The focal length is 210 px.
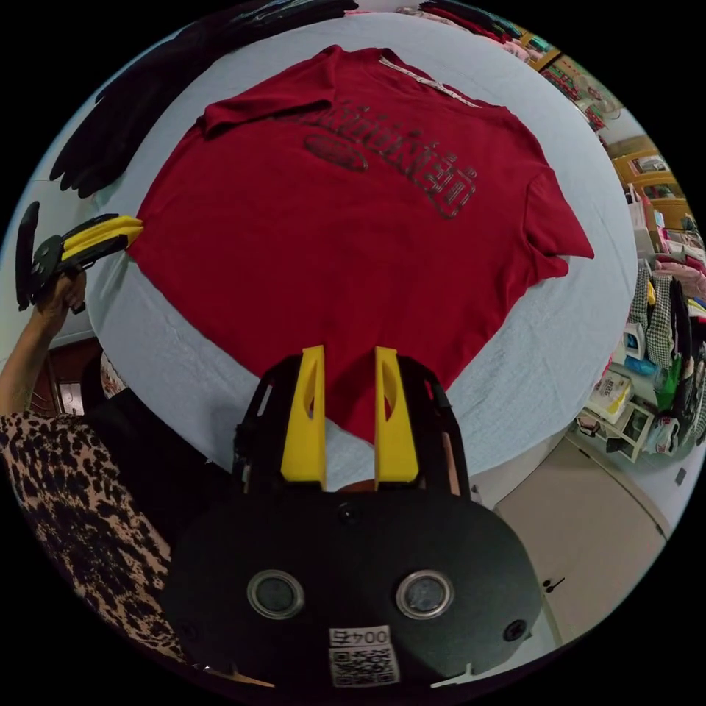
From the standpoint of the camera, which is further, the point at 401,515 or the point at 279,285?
the point at 279,285

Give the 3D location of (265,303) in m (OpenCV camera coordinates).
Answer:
(-0.077, -0.047, 0.163)

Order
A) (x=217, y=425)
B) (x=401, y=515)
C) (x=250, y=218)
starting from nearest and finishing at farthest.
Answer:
(x=401, y=515), (x=250, y=218), (x=217, y=425)

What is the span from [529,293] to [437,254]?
10.7 centimetres

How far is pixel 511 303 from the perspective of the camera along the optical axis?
154 mm

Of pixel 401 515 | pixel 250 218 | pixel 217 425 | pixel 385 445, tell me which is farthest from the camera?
pixel 217 425

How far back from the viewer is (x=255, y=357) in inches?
6.91

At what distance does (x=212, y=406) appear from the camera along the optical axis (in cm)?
19.2

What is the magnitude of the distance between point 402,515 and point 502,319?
0.18 m

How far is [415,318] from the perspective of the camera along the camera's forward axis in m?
0.16

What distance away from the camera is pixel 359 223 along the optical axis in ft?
0.48

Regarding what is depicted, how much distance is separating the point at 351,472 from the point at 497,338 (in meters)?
0.20

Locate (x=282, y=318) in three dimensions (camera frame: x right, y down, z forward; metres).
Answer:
(-0.062, -0.034, 0.166)

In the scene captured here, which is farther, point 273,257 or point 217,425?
point 217,425

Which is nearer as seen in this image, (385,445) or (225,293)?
(385,445)

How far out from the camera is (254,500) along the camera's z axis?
47 mm

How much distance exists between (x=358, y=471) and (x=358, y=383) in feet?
0.35

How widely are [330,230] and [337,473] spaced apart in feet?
0.79

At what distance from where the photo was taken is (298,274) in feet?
0.52

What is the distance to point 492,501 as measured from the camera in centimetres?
123.8

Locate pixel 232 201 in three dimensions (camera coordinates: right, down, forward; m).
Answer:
(-0.114, -0.146, 0.139)

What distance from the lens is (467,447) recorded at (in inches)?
7.91

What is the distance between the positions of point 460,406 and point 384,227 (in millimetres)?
176
